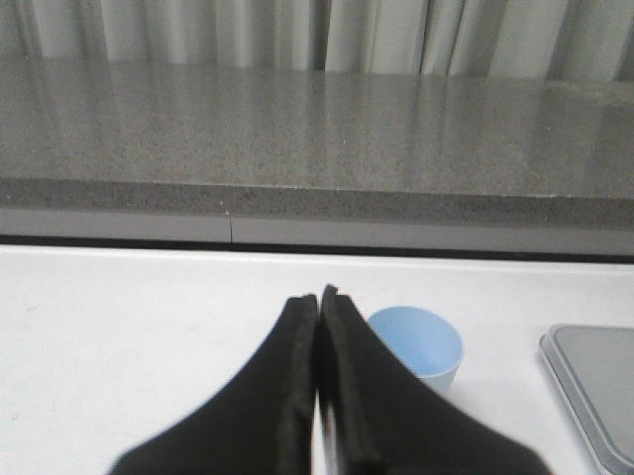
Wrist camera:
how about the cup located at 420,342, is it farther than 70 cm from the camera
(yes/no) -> No
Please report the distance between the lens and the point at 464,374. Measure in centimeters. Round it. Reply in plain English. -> The point at 464,374 is at a depth of 45 cm.
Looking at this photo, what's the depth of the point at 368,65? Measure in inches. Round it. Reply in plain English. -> Relative to the camera, the point at 368,65 sits at a depth of 44 in.
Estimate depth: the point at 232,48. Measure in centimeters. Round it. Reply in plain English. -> Along the camera's viewing axis, the point at 232,48 is 109 cm out.
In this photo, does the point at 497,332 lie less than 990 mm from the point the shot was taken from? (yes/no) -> Yes
